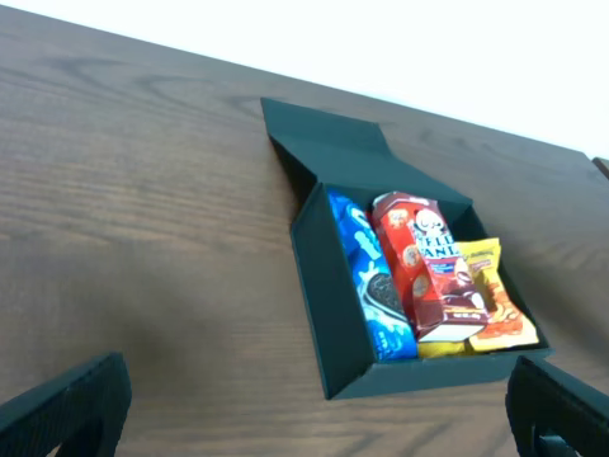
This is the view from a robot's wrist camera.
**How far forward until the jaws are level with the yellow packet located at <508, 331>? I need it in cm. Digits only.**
22.2

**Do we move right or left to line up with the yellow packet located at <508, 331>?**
right

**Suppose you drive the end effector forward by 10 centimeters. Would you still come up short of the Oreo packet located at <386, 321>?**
Yes

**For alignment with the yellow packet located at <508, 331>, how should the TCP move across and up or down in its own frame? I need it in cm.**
right by 17.5; down by 17.5

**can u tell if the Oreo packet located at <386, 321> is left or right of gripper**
right

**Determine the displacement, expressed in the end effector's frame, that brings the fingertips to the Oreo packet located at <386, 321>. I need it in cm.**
right by 5.4; down by 12.6; forward by 17.6

